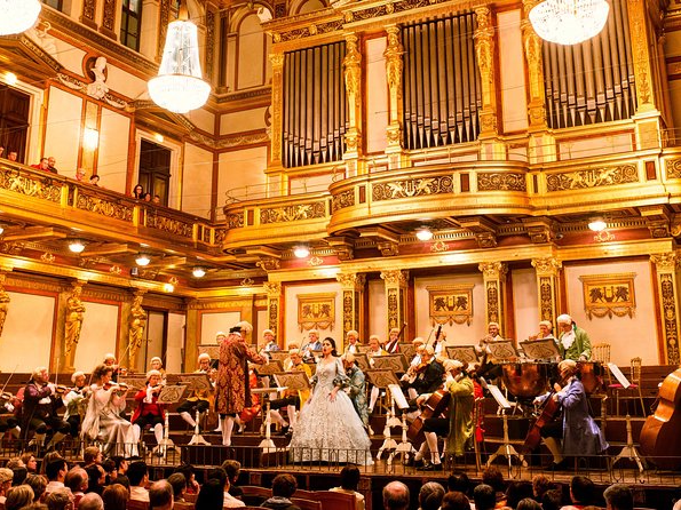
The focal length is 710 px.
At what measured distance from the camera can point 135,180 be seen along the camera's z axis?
62.4ft

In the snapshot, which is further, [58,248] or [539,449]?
[58,248]

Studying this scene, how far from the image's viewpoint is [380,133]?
16183 mm

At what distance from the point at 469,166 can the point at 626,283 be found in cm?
385

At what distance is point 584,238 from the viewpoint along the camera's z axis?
14281 millimetres

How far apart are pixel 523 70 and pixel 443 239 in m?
3.93

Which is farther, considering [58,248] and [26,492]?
[58,248]

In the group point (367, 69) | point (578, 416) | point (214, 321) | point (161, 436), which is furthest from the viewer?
point (214, 321)

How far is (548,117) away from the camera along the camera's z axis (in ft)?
48.0

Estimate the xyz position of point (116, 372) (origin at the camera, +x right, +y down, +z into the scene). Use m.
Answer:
(-3.63, 1.90, 11.58)

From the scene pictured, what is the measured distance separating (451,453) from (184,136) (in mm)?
14757

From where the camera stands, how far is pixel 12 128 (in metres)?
16.1

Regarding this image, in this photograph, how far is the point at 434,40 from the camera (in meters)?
15.9

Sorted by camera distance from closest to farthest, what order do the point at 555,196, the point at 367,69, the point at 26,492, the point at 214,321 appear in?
the point at 26,492 < the point at 555,196 < the point at 367,69 < the point at 214,321

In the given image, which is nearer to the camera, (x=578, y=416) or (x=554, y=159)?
(x=578, y=416)

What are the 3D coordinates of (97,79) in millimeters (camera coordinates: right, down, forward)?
(-6127, -4436, 18061)

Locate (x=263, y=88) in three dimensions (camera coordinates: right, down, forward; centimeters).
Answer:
(-224, -487, 2090)

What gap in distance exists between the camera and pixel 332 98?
1694 cm

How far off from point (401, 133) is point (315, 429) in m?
8.51

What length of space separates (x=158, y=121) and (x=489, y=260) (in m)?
10.1

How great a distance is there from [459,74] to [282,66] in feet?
15.6

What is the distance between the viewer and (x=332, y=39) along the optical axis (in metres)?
17.2

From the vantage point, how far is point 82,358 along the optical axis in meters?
17.4
